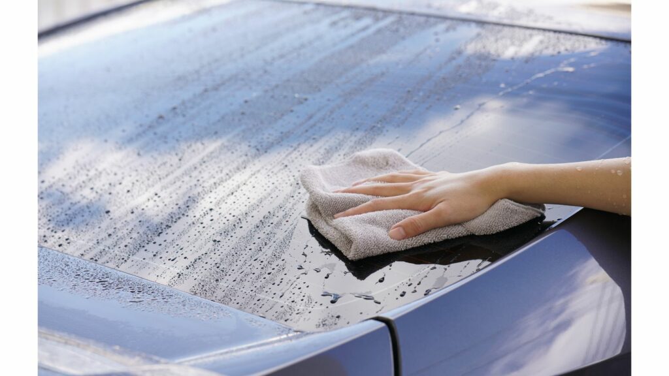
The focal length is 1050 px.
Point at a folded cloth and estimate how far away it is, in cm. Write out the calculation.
Location: (381, 222)
Edges: (308, 198), (541, 215)
Span in the image = sqrt((541 - 308)**2 + (215 - 198)**2) = 234 px
Actual span ~ 24.0 cm
Distance from the camera = focal length * actual span / span in the image = 1050 * 24.0 / 234 = 107.7 cm
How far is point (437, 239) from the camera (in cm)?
106.6
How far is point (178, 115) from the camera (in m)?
1.429
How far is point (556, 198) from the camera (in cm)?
109.6
